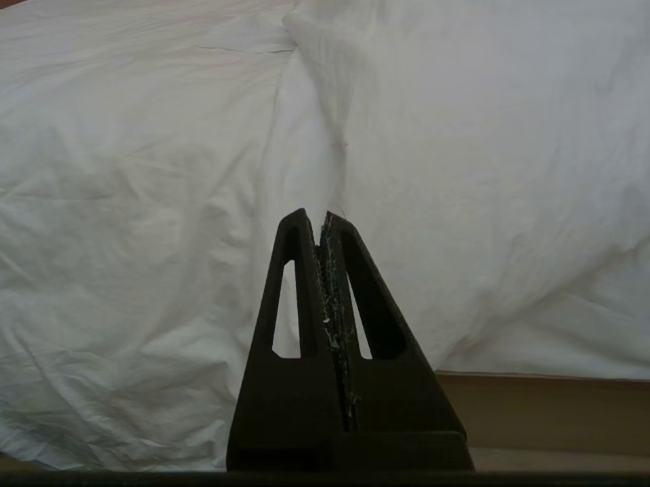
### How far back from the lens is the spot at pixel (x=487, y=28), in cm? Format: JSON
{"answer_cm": 40.8}

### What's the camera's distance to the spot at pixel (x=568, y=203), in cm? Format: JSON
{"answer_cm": 36.1}

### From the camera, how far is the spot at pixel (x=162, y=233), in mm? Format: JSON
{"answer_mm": 404}

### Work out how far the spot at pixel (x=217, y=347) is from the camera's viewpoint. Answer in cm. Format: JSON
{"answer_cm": 42.9}

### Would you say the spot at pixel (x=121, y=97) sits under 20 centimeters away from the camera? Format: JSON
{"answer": false}

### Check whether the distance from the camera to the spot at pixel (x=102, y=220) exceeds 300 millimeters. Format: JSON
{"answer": true}

